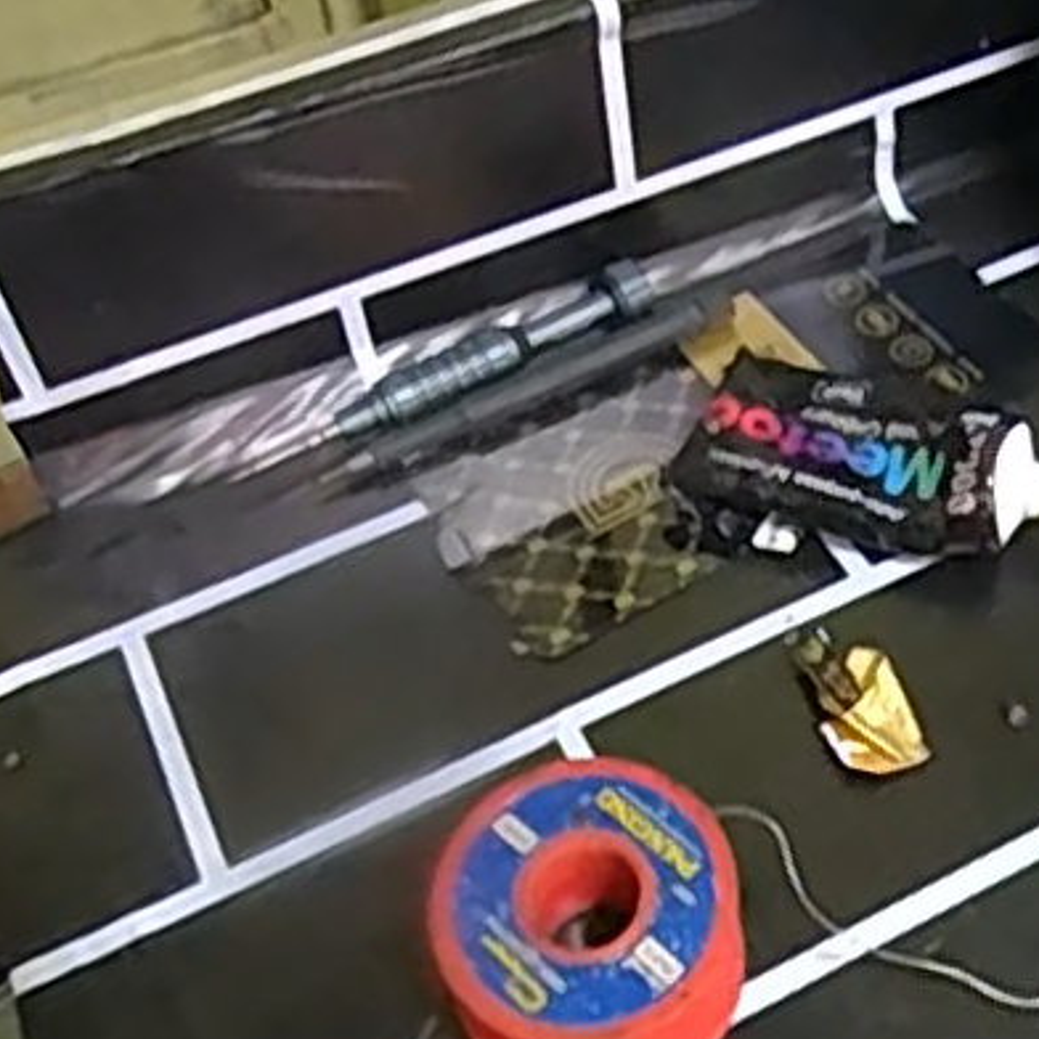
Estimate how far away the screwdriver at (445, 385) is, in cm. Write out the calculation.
Edges: (237, 478), (649, 276)
Real span parallel to the image plane ~ 11.5 cm
Apparent span = sqrt((649 - 237)**2 + (478 - 276)**2) = 459 px
Focal length ~ 1650 px
Distance = focal length * real span / apparent span = 1650 * 11.5 / 459 = 41.3 cm
